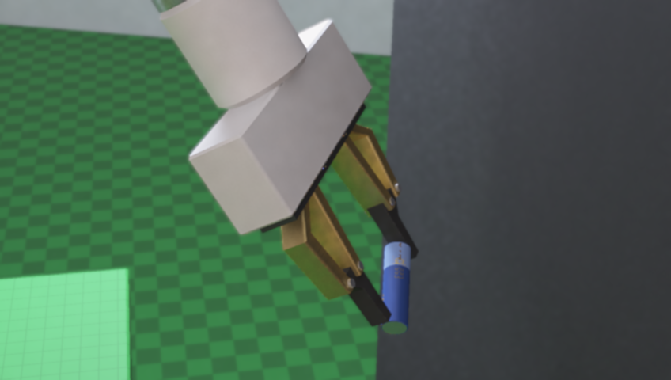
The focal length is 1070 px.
point column 518, row 4 distance from lens (millimeters) ... 538
estimated depth of point column 475, row 366 (millimeters) ... 667
farther object (point column 195, row 137 | the battery @ column 396, row 286) ... point column 195, row 137
deeper of point column 161, row 379 and point column 184, row 40 ... point column 161, row 379
distance camera to point column 549, row 257 (millimeters) ... 521
measured depth of point column 184, row 319 (millimeters) ... 2114
